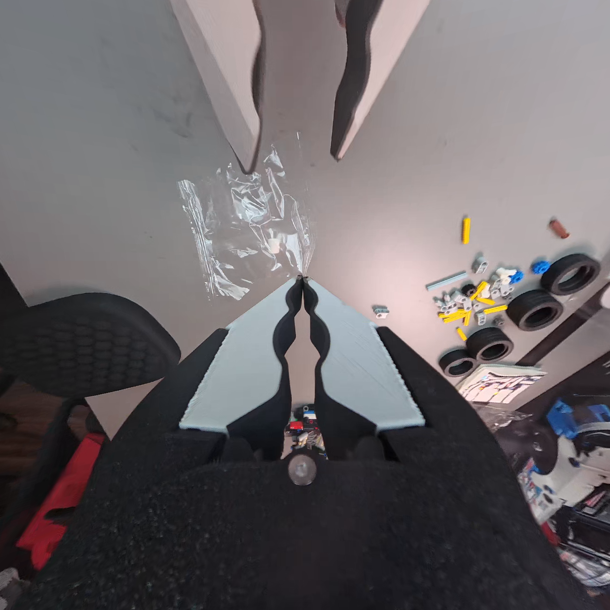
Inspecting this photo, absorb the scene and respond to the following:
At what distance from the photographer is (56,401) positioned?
154.8cm

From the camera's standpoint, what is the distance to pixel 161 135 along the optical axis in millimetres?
168

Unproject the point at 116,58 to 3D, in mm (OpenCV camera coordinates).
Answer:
(-106, -138, 144)

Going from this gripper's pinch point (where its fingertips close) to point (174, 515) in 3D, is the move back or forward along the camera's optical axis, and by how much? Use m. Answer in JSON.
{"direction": "back", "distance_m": 0.107}

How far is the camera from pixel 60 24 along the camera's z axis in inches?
5.29

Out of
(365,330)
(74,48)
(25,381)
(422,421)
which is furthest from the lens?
(25,381)

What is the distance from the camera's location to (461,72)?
0.157m

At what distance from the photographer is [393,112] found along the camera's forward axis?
168 millimetres

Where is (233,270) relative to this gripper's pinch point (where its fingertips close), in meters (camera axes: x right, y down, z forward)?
(-0.066, -0.018, 0.083)

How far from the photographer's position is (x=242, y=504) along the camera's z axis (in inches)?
1.83

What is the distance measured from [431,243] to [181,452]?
24.1 centimetres

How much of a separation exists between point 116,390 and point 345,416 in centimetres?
34.7

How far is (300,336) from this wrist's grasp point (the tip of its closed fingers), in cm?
15.3

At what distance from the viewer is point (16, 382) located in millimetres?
1452

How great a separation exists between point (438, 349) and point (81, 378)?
0.427 metres

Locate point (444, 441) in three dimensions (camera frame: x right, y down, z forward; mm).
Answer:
(33, 32, 60)

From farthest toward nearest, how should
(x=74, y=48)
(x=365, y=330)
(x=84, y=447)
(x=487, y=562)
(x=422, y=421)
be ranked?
(x=84, y=447) → (x=74, y=48) → (x=365, y=330) → (x=422, y=421) → (x=487, y=562)

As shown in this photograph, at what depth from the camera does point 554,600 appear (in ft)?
0.129

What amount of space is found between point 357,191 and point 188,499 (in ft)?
0.673

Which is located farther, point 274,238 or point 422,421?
point 274,238

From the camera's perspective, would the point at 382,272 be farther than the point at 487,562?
Yes

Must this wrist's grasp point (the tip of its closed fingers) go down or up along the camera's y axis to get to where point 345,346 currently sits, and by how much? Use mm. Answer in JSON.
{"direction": "down", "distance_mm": 29}

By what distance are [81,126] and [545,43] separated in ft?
0.939

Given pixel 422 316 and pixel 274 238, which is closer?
pixel 274 238

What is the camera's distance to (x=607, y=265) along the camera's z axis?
25.8 cm

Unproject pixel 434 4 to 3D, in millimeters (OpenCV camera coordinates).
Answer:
(70, -162, 138)

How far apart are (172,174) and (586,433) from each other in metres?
0.583
